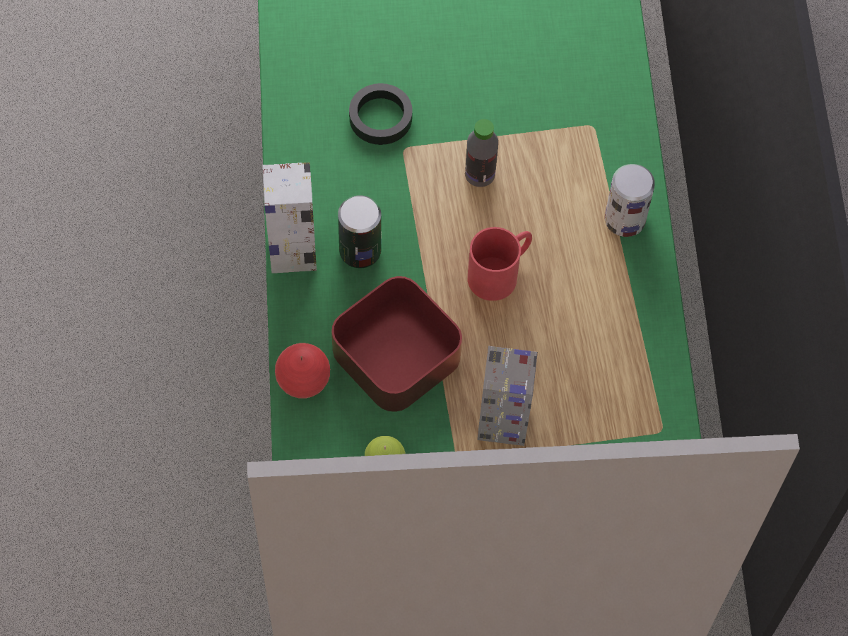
Query: The can seen at x=360, y=231 — depth in m?
Result: 2.94
Query: How long would a straight line from the can seen at x=360, y=231 to the box seen at x=290, y=217 be in m?
Result: 0.12
Query: Give the depth of point x=379, y=214 relative to the camera. In m, please.
Result: 2.96
Query: Which has the larger depth value, point x=221, y=536 or the bottle seen at x=481, y=154?
Result: point x=221, y=536
Query: I need the actual distance from the bottle seen at x=481, y=154 to the mug seen at x=495, y=262, not the on-screen one. In m, please.
Result: 0.17
